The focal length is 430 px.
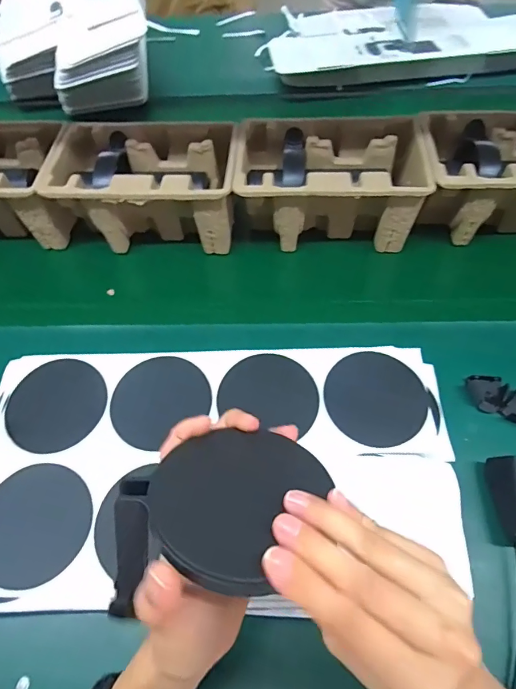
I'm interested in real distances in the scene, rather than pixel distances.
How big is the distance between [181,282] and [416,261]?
336mm

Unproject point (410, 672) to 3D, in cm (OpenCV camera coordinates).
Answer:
(6.0, 13.0, 16.9)

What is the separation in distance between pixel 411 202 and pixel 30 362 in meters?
0.451

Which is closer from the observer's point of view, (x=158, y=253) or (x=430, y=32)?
(x=158, y=253)

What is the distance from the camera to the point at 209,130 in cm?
55.4

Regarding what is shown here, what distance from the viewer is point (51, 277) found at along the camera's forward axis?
0.618 metres

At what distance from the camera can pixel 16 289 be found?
622mm

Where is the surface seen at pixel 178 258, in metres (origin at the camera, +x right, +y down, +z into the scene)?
(-0.112, -0.122, 0.606)

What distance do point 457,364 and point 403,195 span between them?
208 millimetres

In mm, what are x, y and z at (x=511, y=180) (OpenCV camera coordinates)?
(282, -182, 474)

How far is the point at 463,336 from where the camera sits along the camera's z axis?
20.22 inches

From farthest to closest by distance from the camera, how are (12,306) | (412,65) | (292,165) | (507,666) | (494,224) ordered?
(412,65) → (12,306) → (494,224) → (292,165) → (507,666)

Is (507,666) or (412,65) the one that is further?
(412,65)

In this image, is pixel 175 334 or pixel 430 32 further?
pixel 430 32

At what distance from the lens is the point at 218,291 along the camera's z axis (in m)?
0.639

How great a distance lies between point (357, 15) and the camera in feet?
2.928

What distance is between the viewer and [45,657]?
1.139ft

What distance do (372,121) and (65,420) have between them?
20.11 inches

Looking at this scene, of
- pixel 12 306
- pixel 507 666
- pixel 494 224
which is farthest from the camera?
pixel 12 306

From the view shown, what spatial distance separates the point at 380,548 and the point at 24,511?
29.9cm

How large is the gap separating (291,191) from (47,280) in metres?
0.378

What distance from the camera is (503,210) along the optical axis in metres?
0.559

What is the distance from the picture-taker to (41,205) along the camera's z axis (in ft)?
1.732
